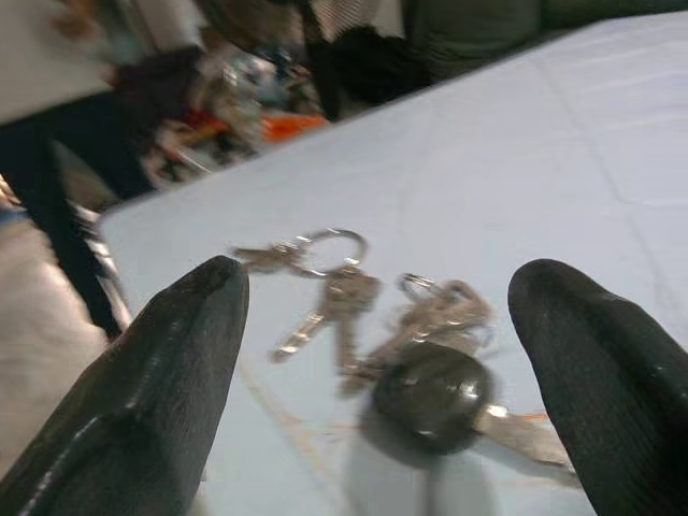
Tell me how far into the scene point (571, 455) sits, measured from the camera. [inches] Answer in a sentence.
Answer: I'd say 3.1 inches.
Looking at this photo, would you say point (490, 330) is nearer to the camera than point (338, 177)?
Answer: yes
distance from camera to point (286, 221)? [inches] Answer in a sentence.
Answer: It's roughly 11.4 inches from the lens.
please estimate depth for point (463, 420)
[inches] Tell me briefly.
Answer: Depth: 5.4 inches.
I'm checking: point (432, 391) further than 9.1 inches from the camera?
Answer: no
In this picture, how far from the camera is point (388, 187)? [inches] Tell me briefly.
Answer: 12.1 inches.
